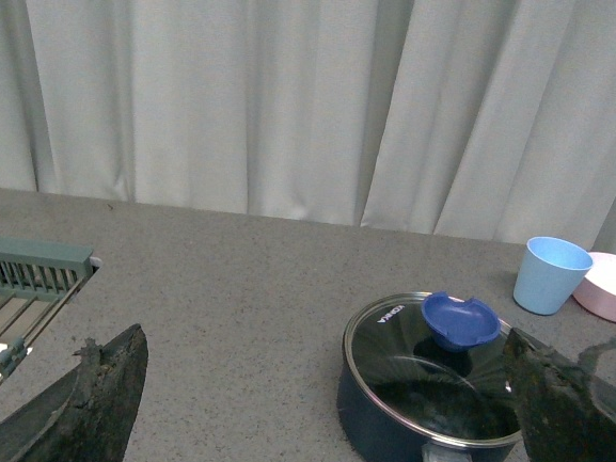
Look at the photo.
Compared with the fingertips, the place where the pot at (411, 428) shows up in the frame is lower.
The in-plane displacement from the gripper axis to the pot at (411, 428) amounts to 3.3 in right and 7.5 in down.
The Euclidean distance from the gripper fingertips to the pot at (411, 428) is 9.6 in.
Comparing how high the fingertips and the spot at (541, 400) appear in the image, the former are higher.
